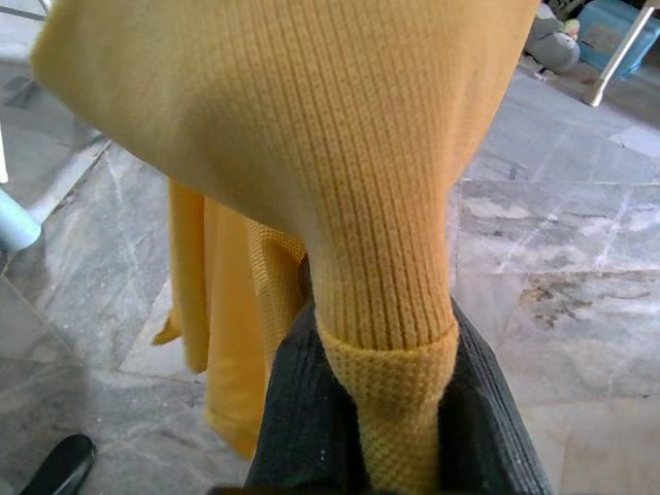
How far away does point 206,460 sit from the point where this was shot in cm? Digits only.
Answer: 70.2
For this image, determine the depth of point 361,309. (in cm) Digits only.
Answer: 5.6
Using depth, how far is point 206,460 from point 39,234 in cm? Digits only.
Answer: 59.1
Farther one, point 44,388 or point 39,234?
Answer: point 39,234
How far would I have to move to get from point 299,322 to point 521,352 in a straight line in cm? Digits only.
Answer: 95.2
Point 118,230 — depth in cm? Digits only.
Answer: 92.8
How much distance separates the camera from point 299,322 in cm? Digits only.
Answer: 7.5
